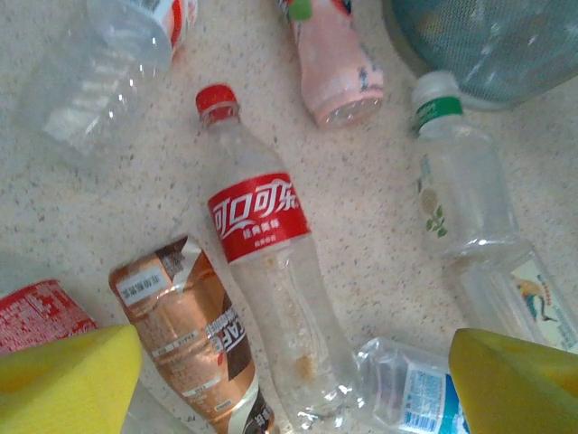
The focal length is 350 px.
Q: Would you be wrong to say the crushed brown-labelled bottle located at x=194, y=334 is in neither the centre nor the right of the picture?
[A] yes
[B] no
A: [B] no
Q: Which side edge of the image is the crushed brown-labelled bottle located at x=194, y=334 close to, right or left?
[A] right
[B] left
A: [B] left
